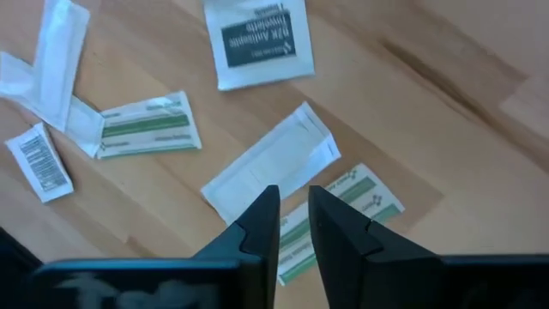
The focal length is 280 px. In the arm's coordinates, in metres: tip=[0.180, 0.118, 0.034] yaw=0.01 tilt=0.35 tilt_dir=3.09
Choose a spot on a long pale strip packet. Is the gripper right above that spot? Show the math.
Long pale strip packet: pixel (270, 167)
Going straight down, the gripper lands at: (321, 162)
Error right in the image ≈ -0.028 m
Error up in the image ≈ -0.007 m
Image right, in the arm's axes = (cos(yaw), sin(yaw)) = (cos(0.01), sin(0.01)) = (1.000, 0.010)
Image up, in the arm's axes = (-sin(yaw), cos(yaw)) = (-0.010, 1.000)
Move = error right × image right + error up × image up = -0.028 × (1.000, 0.010) + (-0.007) × (-0.010, 1.000) = (-0.028, -0.007) m
Goal = tip + move = (0.180, 0.118) + (-0.028, -0.007) = (0.152, 0.111) m
Length of the move = √((-0.028)² + (-0.007)²) = 0.029 m
Lined up (within 0.02 m)? 0.029 ≥ 0.02, so no
